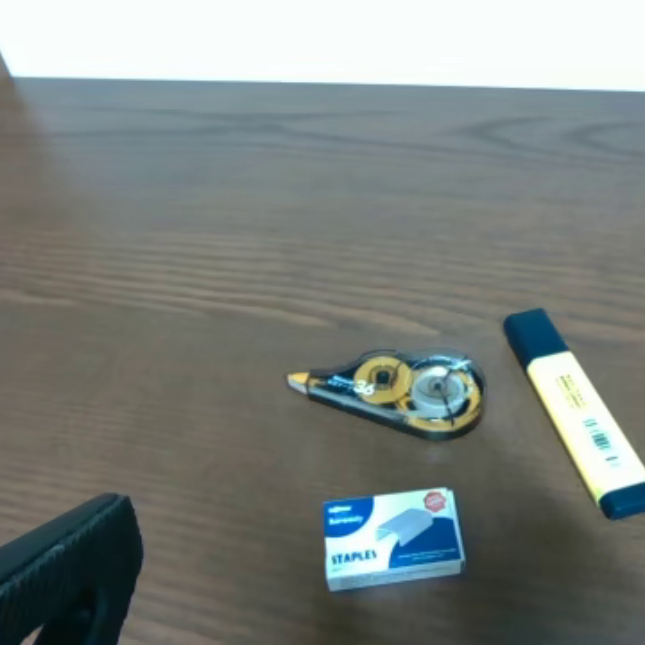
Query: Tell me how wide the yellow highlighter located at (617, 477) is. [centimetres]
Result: 2.4cm
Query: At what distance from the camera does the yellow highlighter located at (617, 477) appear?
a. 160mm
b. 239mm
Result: b.
